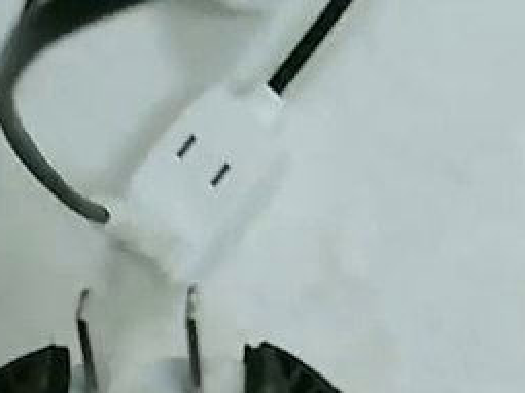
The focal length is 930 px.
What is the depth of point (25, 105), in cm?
27.8
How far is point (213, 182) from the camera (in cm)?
25.3
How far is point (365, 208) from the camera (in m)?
0.250
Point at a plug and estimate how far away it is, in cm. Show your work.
Pixel: (215, 165)
Endpoints: (150, 258), (267, 89)
Apparent size = sqrt((267 - 150)**2 + (258 - 89)**2) = 206 px
Real size ~ 5.7 cm
Distance from the camera = focal length * real size / apparent size = 930 * 5.7 / 206 = 25.7 cm
